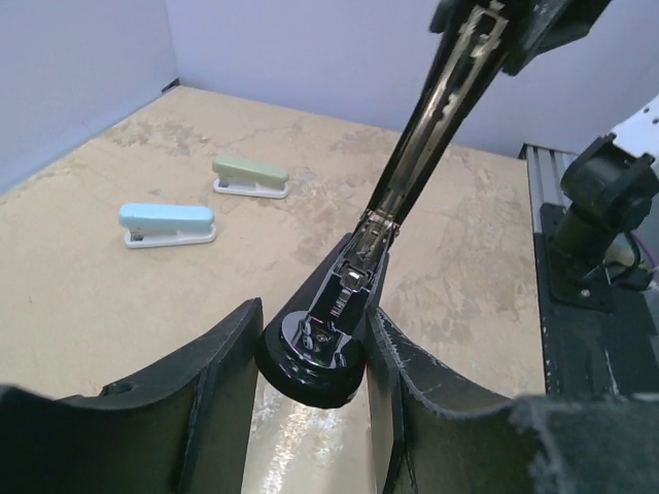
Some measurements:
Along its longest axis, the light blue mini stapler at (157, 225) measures 0.10 metres.
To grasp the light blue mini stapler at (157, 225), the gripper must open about 0.05 metres.
